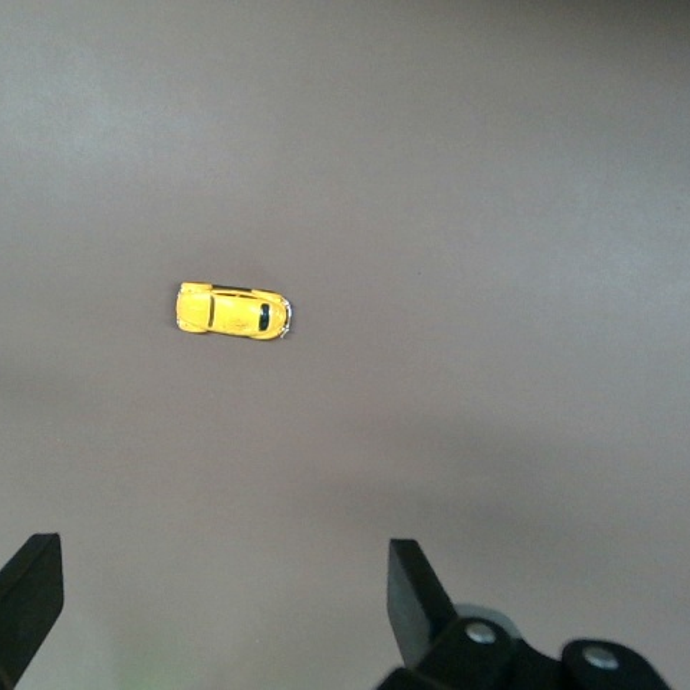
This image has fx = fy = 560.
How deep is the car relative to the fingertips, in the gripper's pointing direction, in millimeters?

360 millimetres

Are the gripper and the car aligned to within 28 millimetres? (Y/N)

N

